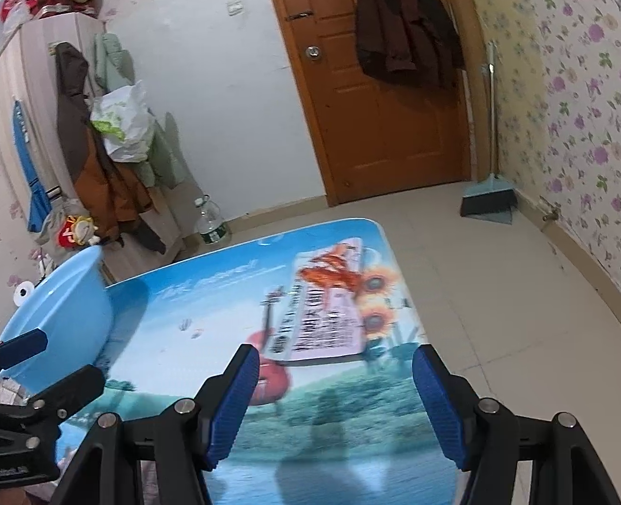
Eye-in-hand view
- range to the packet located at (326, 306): 235 millimetres
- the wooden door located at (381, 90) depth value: 1300 millimetres
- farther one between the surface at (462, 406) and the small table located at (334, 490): The small table located at (334, 490)
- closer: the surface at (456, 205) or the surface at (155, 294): The surface at (155, 294)
